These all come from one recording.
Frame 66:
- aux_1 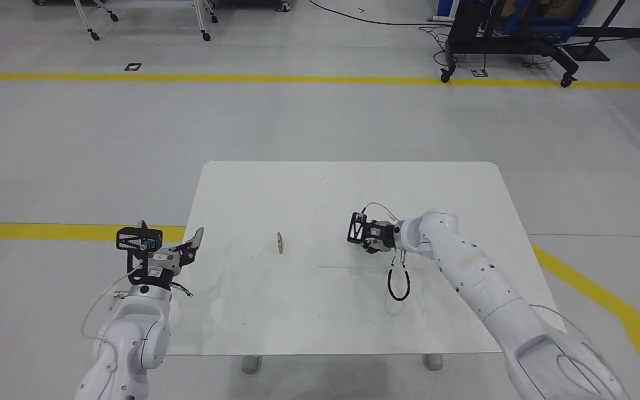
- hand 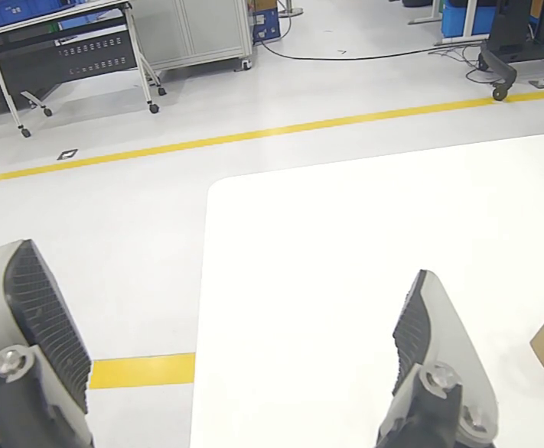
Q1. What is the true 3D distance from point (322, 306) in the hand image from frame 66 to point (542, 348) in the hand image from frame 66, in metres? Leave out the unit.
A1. 0.170

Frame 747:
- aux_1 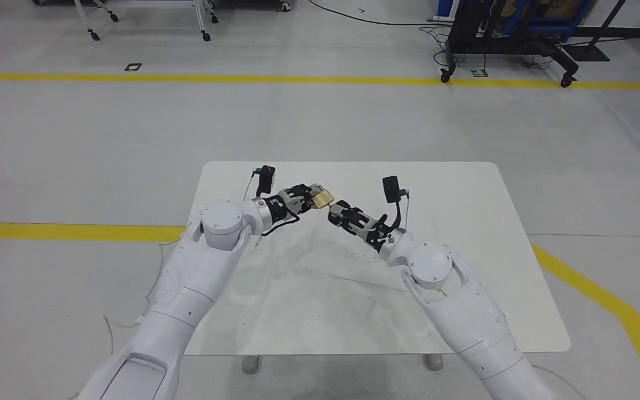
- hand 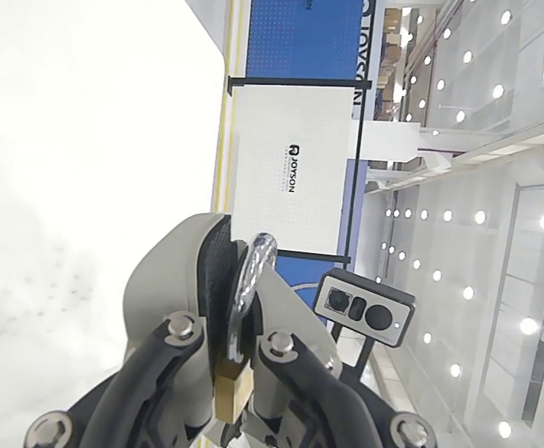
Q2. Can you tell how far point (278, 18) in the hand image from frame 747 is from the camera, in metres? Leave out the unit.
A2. 3.046

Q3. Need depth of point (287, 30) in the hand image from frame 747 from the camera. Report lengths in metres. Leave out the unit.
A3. 3.046

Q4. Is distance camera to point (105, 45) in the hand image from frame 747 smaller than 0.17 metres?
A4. nope

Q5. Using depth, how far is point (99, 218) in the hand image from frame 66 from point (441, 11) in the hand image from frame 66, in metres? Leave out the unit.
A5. 3.501

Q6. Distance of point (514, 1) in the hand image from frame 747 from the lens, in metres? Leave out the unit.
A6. 5.519

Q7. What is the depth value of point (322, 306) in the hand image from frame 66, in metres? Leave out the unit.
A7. 0.340

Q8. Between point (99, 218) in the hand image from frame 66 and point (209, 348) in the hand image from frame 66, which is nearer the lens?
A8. point (209, 348) in the hand image from frame 66

